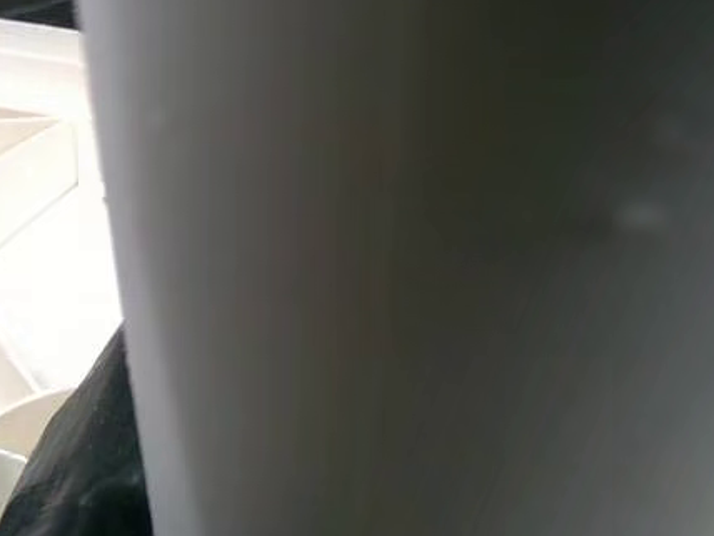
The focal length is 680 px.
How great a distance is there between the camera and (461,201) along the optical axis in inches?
1.98

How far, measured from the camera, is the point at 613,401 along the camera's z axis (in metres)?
0.060

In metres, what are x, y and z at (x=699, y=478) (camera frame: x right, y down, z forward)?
(0.031, 0.019, 0.067)

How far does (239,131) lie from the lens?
5.1 cm

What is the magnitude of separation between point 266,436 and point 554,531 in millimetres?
28

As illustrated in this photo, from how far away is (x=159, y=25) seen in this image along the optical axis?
0.051 metres

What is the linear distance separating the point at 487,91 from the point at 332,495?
1.49 inches

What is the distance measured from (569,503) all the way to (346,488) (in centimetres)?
2.0

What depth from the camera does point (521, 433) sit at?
60 mm

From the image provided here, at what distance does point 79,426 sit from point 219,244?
0.084ft

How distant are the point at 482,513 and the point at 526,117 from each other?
3.6 centimetres

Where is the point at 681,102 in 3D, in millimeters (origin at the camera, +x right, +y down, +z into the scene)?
(22, -11, 48)

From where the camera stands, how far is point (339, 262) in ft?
0.174

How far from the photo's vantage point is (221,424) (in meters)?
0.062

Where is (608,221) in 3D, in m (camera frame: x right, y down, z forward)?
(0.018, -0.003, 0.051)

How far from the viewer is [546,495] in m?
0.063

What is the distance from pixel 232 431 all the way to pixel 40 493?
0.019m

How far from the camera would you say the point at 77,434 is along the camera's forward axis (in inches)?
2.55
